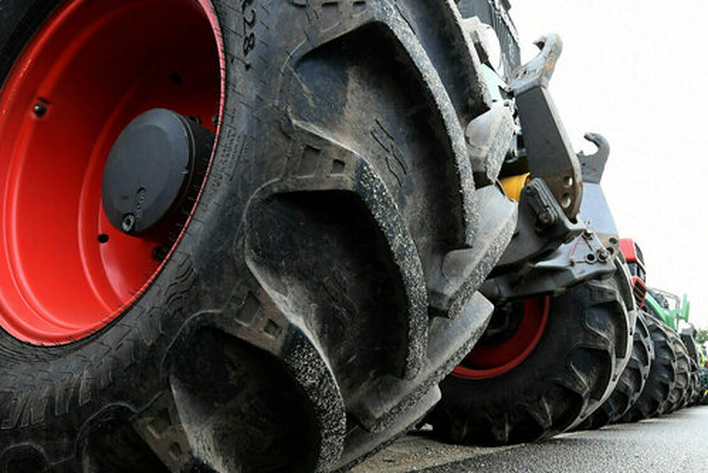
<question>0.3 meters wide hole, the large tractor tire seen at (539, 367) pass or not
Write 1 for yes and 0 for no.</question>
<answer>0</answer>
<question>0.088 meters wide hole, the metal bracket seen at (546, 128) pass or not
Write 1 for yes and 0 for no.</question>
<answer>0</answer>
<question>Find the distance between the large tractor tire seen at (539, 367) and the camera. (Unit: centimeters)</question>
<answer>Estimated at 405 centimeters.</answer>
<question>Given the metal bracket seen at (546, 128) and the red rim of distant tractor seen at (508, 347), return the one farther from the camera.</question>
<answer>The red rim of distant tractor is further.</answer>
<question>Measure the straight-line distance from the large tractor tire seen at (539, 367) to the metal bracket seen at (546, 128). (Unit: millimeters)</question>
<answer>Approximately 1141 millimeters.</answer>
